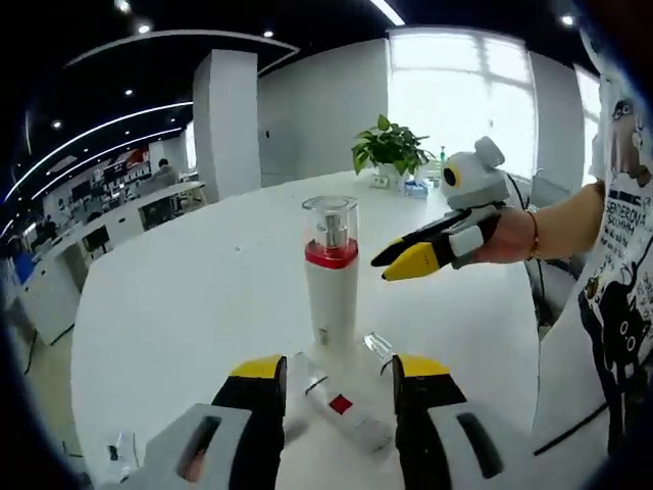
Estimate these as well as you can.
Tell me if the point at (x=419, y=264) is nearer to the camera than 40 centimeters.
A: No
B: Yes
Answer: B
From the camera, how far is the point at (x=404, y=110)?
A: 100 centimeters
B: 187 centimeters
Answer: B
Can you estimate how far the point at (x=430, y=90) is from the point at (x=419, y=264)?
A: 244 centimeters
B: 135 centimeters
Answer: A
